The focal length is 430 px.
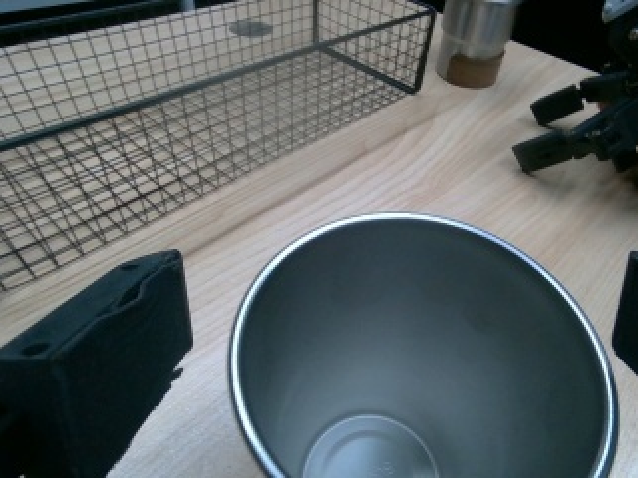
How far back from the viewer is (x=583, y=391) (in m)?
0.097

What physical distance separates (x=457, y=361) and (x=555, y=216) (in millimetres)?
203

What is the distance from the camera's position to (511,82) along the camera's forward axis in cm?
44.6

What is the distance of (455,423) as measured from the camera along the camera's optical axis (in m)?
0.155

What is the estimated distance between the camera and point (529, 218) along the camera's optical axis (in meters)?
0.296

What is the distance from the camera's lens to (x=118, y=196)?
29.6 centimetres

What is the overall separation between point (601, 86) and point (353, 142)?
20.9 centimetres

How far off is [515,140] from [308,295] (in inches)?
12.28

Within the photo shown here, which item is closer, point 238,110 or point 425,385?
point 425,385

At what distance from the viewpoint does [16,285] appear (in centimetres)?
24.2

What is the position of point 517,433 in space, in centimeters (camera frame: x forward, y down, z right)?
(12.4, 5.8, 5.9)

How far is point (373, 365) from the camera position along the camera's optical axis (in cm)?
16.5

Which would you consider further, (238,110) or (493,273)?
(238,110)

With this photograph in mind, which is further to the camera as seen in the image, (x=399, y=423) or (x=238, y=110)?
(x=238, y=110)

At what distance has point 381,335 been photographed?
6.13 inches

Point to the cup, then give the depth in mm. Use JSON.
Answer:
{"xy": [423, 349], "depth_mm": 154}

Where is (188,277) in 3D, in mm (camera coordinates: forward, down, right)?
(251, 22, -73)

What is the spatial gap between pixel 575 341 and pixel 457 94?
1.213ft
